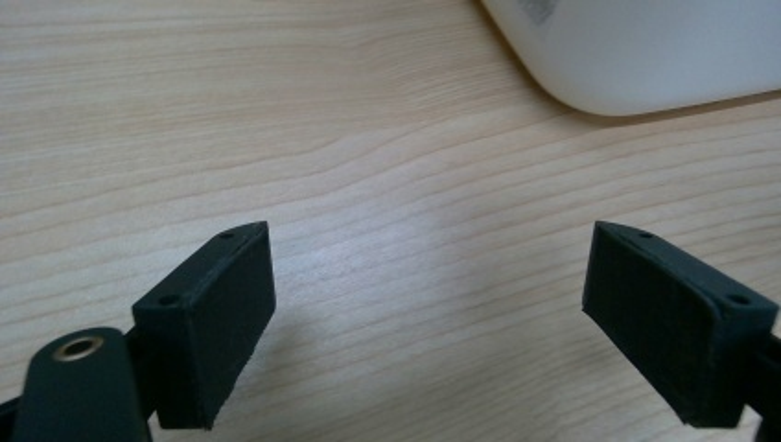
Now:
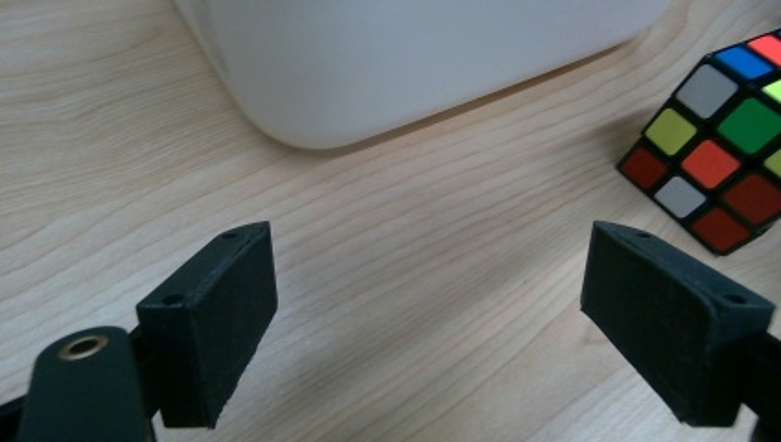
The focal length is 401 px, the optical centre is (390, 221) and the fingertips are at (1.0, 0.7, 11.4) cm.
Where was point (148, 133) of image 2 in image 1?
[420, 71]
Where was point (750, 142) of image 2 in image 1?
out of view
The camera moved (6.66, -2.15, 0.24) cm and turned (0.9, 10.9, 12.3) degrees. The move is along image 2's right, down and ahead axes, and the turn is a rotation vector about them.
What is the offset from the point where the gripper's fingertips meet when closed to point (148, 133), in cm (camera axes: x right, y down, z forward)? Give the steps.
Same point in image 1: (420, 71)
Lens distortion: small
Corrected for the turn = (420, 71) rotated by (-0.9, -10.9, -12.3) degrees = (312, 82)
Parallax in x = 312 − 148 = 164 px
Pixels from centre = 312 − 390 = -78 px
Depth = (focal length × move right − pixels from centre × move ahead) / parallax = (401 × 6.66 − (-78) × 0.24) / 164 = (2670.66 − (-18.72)) / 164 = 2689.38 / 164 = 16.4 cm
Right of the camera = (x − centre x) × depth / focal length = (148 − 390) × 16.4 / 401 = -9.9 cm
Down from the camera = (y − centre y) × depth / focal length = (133 − 221) × 16.4 / 401 = -3.6 cm
From the fingertips = (right, down, depth) − fingertips = (-9.9, -3.6, 16.4) − (1.0, 0.7, 11.4) = (-10.9, -4.3, 5.0) cm
Is that point where the fingertips would close? no
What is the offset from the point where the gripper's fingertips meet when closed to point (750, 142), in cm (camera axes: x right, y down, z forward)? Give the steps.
Same point in image 1: out of view, so can't triangulate
Estimated depth ≈ 13.5 cm
Right of the camera = (x − centre x) × depth / focal length = (750 − 390) × 13.5 / 401 = 12.1 cm
Down from the camera = (y − centre y) × depth / focal length = (142 − 221) × 13.5 / 401 = -2.7 cm
From the fingertips = (right, down, depth) − fingertips = (12.1, -2.7, 13.5) − (1.0, 0.7, 11.4) = (11.1, -3.4, 2.1) cm
Is that point where the fingertips would close? no
